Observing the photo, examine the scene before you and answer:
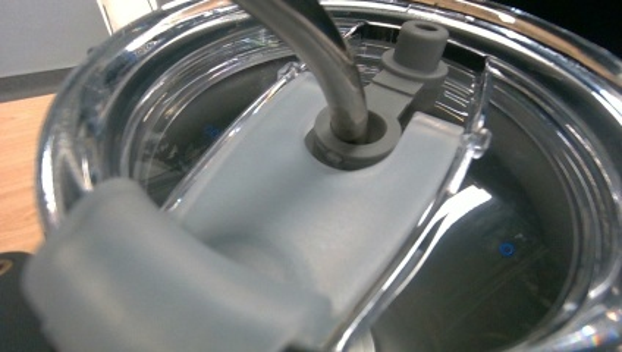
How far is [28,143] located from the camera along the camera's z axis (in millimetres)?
336

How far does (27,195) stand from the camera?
28.8cm

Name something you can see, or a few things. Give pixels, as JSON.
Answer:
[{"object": "lid", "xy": [294, 213]}, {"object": "bent metal straw", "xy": [323, 50]}, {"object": "grey grommet", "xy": [352, 140]}]

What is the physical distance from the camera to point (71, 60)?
1.477 m

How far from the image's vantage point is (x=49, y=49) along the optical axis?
141.3 cm

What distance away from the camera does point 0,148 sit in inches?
12.86

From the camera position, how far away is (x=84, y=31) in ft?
4.706

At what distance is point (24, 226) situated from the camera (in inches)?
10.47
